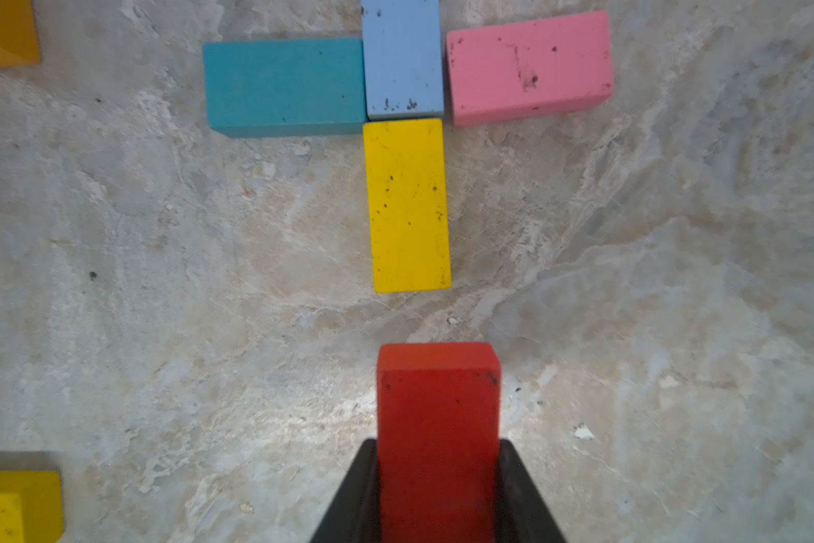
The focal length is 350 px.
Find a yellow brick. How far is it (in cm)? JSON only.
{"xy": [409, 204], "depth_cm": 13.2}
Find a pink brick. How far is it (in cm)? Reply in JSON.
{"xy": [528, 68], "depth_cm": 13.0}
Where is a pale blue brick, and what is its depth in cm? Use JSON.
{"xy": [400, 32], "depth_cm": 12.9}
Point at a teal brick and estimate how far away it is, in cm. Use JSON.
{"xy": [283, 87], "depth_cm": 12.9}
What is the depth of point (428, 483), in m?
0.083
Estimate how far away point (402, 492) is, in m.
0.083
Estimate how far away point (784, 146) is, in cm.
14.8
